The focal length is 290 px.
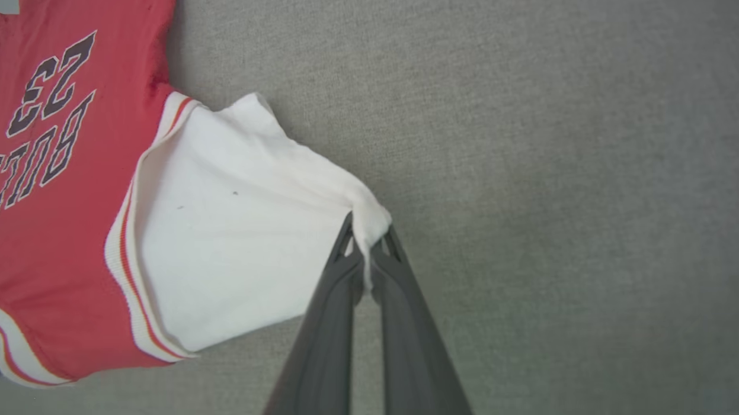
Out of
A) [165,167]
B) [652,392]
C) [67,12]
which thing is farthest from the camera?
[67,12]

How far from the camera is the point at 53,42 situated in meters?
0.225

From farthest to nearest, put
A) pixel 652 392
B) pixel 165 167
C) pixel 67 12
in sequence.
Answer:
pixel 67 12, pixel 165 167, pixel 652 392

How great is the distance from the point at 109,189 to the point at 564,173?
249 mm

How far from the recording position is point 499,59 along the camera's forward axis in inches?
5.69

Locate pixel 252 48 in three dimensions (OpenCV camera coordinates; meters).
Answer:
(-0.075, -0.101, 0.179)

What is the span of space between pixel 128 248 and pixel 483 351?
186mm

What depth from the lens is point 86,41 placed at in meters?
0.212

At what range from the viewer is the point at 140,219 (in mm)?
149

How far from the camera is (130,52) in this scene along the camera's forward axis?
18.8cm

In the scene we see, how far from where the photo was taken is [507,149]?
13.7 cm

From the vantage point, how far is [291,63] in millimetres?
170

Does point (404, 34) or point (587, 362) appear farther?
point (404, 34)

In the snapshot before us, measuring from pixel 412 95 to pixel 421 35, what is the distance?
0.120 feet

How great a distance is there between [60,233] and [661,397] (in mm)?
329

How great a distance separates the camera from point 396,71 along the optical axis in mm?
155

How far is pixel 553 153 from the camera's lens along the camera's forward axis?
13.3 cm

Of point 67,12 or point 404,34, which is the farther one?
point 67,12

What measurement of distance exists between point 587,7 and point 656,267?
0.129 m

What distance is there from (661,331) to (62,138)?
36.2 cm

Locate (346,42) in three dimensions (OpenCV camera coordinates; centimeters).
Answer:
(-1.3, -9.6, 16.5)

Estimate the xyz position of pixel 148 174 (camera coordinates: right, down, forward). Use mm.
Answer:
(-120, -18, 151)

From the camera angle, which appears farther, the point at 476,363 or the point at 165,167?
the point at 165,167
